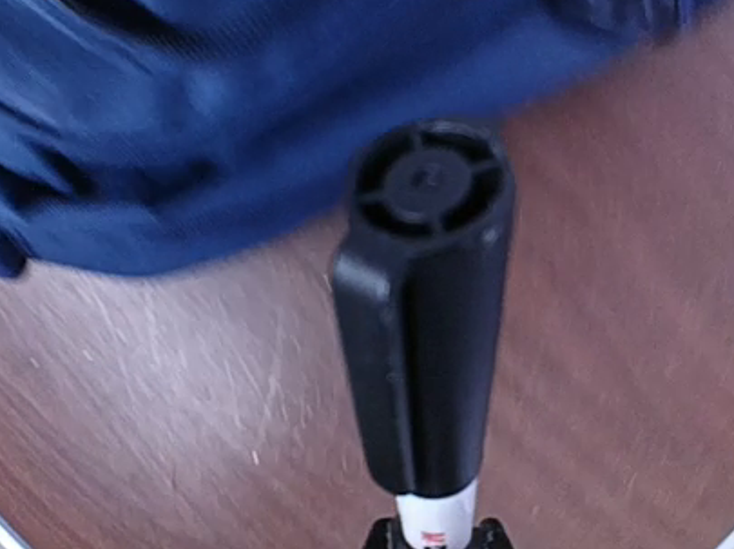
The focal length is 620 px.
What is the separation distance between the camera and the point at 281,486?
266 millimetres

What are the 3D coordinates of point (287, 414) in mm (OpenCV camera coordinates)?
(-35, 60, 262)

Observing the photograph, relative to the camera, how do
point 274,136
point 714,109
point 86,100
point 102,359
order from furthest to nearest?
point 102,359 → point 714,109 → point 274,136 → point 86,100

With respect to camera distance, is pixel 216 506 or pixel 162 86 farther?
pixel 216 506

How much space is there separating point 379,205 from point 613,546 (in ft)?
0.929

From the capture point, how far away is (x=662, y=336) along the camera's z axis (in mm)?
250

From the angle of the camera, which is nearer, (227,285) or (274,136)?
(274,136)

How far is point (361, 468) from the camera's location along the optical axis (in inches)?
10.37

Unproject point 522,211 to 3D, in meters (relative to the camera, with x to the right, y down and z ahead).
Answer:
(0.064, -0.026, 0.246)

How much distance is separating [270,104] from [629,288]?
17.6 cm

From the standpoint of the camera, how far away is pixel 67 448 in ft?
0.886

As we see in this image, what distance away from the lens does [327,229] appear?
25.0cm

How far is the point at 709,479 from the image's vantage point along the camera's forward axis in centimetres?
25.8

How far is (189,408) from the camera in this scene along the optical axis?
26.4 cm

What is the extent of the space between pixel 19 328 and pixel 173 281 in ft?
0.290

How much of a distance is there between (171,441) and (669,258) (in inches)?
9.33

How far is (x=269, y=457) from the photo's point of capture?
265 millimetres

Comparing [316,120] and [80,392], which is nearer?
[316,120]

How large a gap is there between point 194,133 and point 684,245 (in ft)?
0.682

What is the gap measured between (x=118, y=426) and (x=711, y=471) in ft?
0.925

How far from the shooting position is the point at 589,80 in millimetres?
238

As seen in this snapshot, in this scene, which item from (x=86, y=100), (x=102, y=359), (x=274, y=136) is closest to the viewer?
(x=86, y=100)

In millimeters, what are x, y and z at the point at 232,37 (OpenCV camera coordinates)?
(-33, -56, 137)
